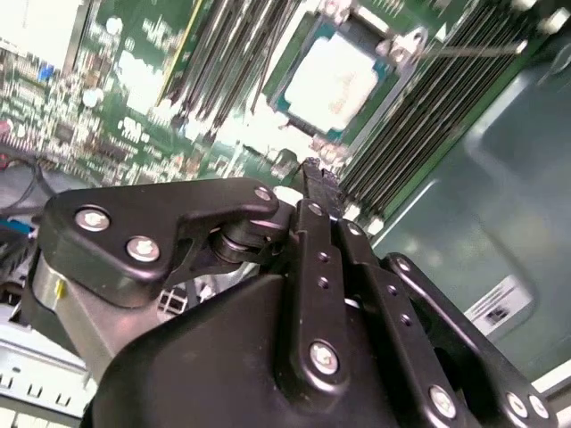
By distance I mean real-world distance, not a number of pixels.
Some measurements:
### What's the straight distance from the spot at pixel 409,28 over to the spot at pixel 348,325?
17.8 cm.

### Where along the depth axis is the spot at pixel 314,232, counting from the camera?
10.5 cm.

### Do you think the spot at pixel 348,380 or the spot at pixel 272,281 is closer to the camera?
The spot at pixel 348,380.

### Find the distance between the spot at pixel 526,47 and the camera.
19.8 cm.

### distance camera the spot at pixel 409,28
19.5 cm.

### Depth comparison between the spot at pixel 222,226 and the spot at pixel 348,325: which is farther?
The spot at pixel 222,226.

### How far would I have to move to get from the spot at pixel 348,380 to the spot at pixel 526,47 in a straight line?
22.2 cm.

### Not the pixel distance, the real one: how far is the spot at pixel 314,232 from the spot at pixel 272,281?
2.4 cm.

